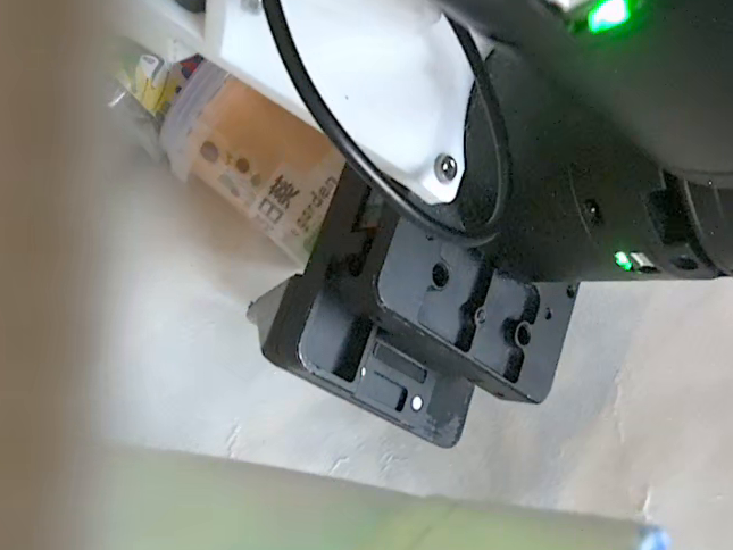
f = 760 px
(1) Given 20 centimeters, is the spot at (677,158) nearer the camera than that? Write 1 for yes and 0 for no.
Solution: 1
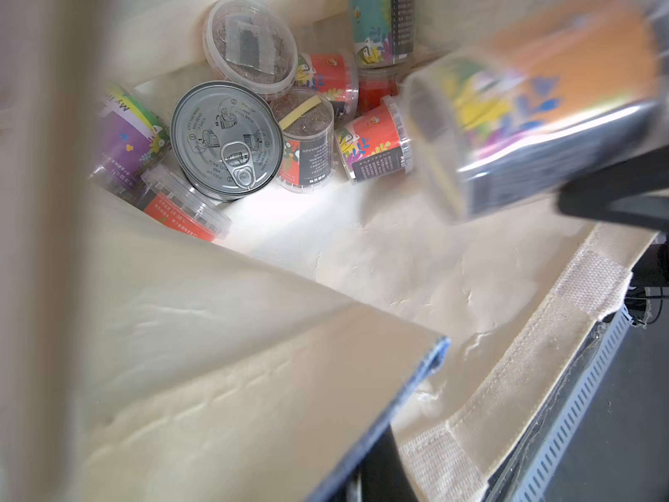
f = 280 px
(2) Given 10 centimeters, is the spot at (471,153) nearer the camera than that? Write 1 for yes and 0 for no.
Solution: 1
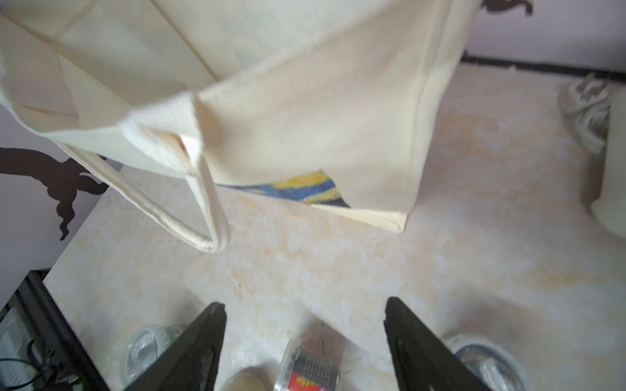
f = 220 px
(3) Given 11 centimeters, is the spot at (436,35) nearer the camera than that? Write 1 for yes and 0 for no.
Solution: 1
